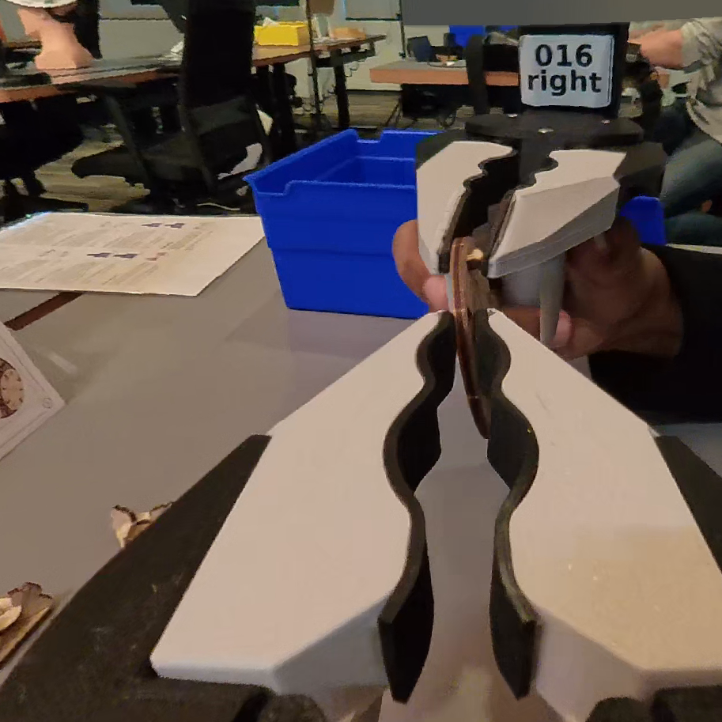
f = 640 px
**Question:** How much distance separates the camera from the surface at (376, 524), in m?
**Answer:** 0.081 m.

**Question:** Along the viewing direction, how far away is the surface at (92, 120), in m?
**Answer:** 2.705 m.

**Question:** The surface at (14, 314) is how far from the surface at (448, 716), in m?
**Answer:** 0.467 m.

